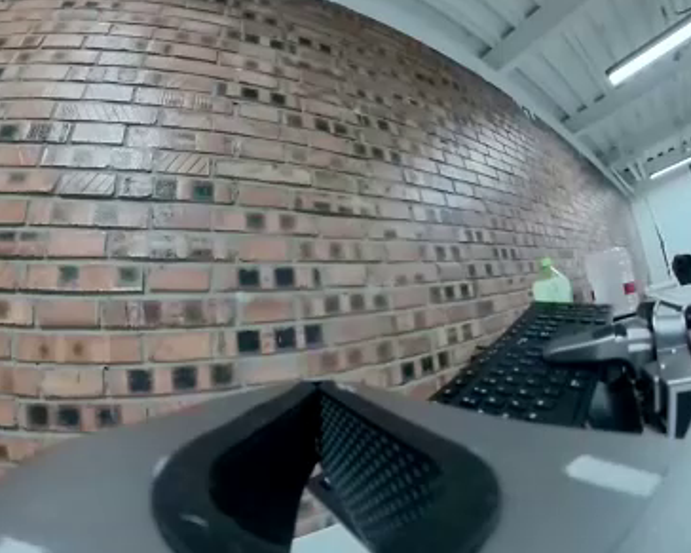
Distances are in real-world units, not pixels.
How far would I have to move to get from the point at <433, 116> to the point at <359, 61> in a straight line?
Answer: Approx. 362 millimetres.
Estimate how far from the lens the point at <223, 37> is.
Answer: Approx. 605 millimetres.
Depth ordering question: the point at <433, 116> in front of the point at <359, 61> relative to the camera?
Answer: No.
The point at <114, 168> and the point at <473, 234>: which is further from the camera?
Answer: The point at <473, 234>.
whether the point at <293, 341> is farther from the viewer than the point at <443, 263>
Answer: No.
